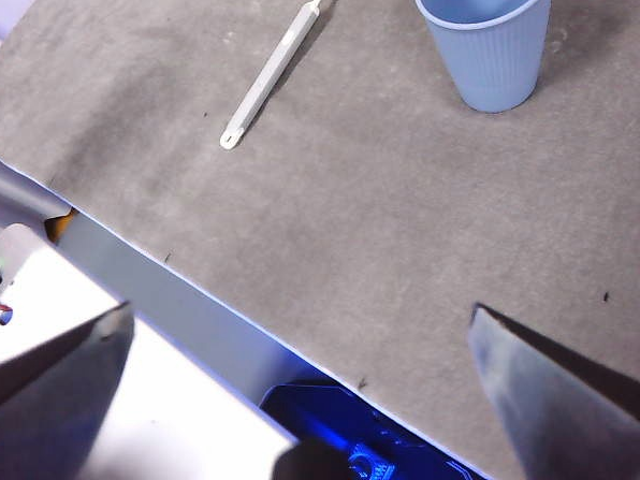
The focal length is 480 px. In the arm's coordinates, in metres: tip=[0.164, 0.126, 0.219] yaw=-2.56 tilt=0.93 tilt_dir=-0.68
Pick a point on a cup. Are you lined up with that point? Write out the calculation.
Cup: at (486, 31)
Going straight down, the gripper lands at: (427, 412)
Offset right in the picture ~ 0.074 m
Offset up in the picture ~ 0.193 m
Picture right, in the arm's axes = (cos(yaw), sin(yaw)) = (cos(-2.56), sin(-2.56)) = (-0.836, -0.549)
Picture up, in the arm's axes = (-sin(yaw), cos(yaw)) = (0.549, -0.836)
Move = offset right * picture right + offset up * picture up = 0.074 * (-0.836, -0.549) + 0.193 * (0.549, -0.836) = (0.044, -0.202) m
Target = tip + move = (0.164, 0.126) + (0.044, -0.202) = (0.208, -0.076) m
Length of the move = sqrt(0.044**2 + (-0.202)**2) = 0.207 m
Lined up (within 0.02 m)? 0.207 >= 0.02, so no
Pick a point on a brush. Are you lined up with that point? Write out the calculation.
Brush: at (280, 61)
Going straight down, the gripper lands at: (427, 412)
Offset right in the picture ~ -0.100 m
Offset up in the picture ~ 0.323 m
Picture right, in the arm's axes = (cos(yaw), sin(yaw)) = (cos(-2.56), sin(-2.56)) = (-0.836, -0.549)
Picture up, in the arm's axes = (-sin(yaw), cos(yaw)) = (0.549, -0.836)
Move = offset right * picture right + offset up * picture up = -0.100 * (-0.836, -0.549) + 0.323 * (0.549, -0.836) = (0.261, -0.215) m
Target = tip + move = (0.164, 0.126) + (0.261, -0.215) = (0.425, -0.089) m
Length of the move = sqrt(0.261**2 + (-0.215)**2) = 0.338 m
Lined up (within 0.02 m)? 0.338 >= 0.02, so no
